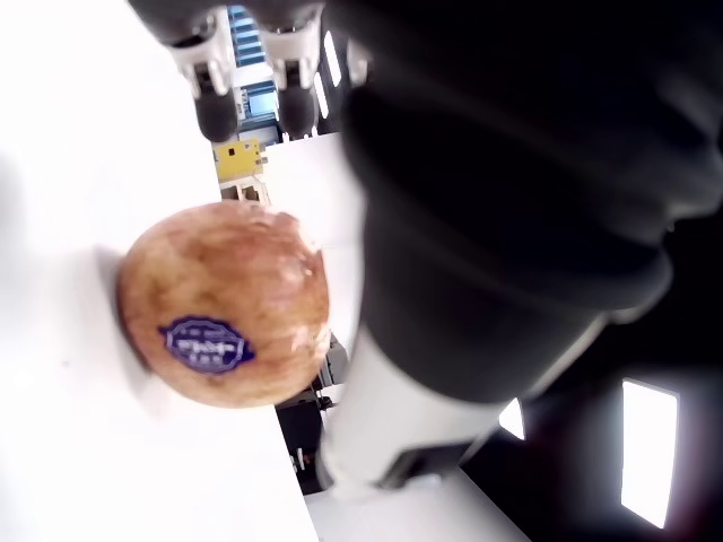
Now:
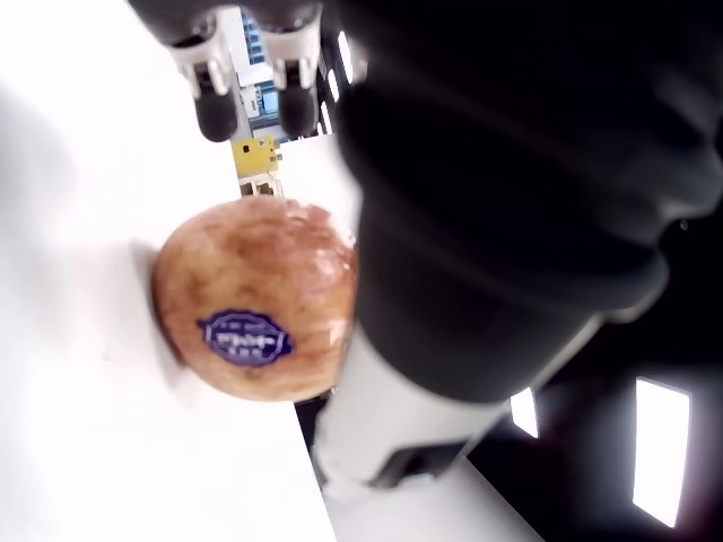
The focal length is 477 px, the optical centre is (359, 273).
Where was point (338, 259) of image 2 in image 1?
[300, 265]
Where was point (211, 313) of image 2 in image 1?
[172, 319]
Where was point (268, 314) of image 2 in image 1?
[227, 321]
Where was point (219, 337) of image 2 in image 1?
[180, 343]
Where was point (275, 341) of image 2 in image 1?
[234, 348]
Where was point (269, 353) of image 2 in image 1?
[229, 361]
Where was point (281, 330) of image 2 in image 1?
[241, 337]
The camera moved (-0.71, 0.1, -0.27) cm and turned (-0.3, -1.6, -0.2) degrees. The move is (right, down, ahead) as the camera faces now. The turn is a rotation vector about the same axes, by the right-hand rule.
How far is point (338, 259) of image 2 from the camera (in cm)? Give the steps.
Same point in image 1: (300, 265)
Lens distortion: small
With the camera's turn undone = (300, 265) rotated by (0.3, 1.6, 0.2) degrees = (314, 262)
Parallax in x = 314 - 338 = -24 px
Pixels from centre = 314 - 359 = -45 px
Depth = (focal length · move right - pixels from centre · move ahead) / parallax = (477 · (-0.71) - (-45) · (-0.27)) / (-24) = (-338.67 - 12.15) / (-24) = -350.82 / (-24) = 14.6 cm
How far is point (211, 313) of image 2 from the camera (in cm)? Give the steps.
Same point in image 1: (172, 319)
Lens distortion: too large to triangulate
Depth by eye ≈ 13.1 cm
